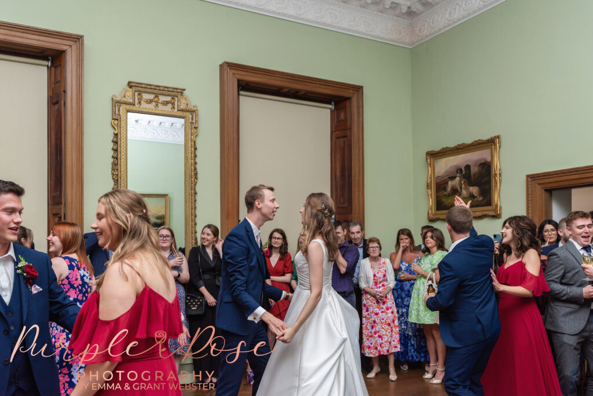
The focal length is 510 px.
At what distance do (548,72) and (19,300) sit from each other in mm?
6777

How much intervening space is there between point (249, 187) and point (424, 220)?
3.12 meters

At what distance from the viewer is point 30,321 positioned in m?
2.56

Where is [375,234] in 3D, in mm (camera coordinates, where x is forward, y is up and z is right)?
(8547, -620, 1332)

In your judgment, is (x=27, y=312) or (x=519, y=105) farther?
(x=519, y=105)

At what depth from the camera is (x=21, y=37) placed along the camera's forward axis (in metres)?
6.05

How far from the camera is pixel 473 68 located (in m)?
7.91

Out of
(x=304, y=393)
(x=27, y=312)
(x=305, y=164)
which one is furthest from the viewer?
(x=305, y=164)

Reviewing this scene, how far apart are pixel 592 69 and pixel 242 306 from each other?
5.37m

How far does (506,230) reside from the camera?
463cm

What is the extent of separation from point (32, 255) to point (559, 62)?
6.63m

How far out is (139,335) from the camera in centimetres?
212

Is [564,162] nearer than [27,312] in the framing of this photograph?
No

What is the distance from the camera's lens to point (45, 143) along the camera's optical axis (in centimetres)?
654

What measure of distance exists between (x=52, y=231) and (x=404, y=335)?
192 inches

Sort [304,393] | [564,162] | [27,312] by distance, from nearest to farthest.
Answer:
1. [27,312]
2. [304,393]
3. [564,162]

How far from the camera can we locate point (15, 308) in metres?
2.52

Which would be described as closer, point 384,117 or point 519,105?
point 519,105

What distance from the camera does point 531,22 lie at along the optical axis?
707 centimetres

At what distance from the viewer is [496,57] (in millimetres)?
7566

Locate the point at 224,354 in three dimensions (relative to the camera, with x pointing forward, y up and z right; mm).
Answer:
(3744, -1152, -528)

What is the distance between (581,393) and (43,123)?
23.6 feet

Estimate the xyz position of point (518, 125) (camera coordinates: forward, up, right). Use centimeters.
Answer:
(720, 102, 314)
